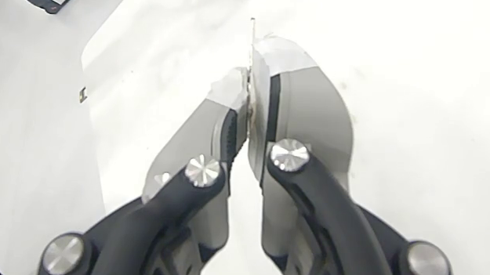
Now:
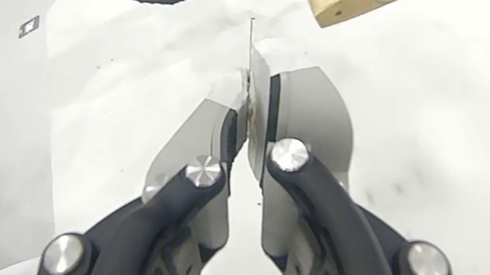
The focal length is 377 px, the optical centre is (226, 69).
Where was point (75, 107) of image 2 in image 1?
[109, 113]
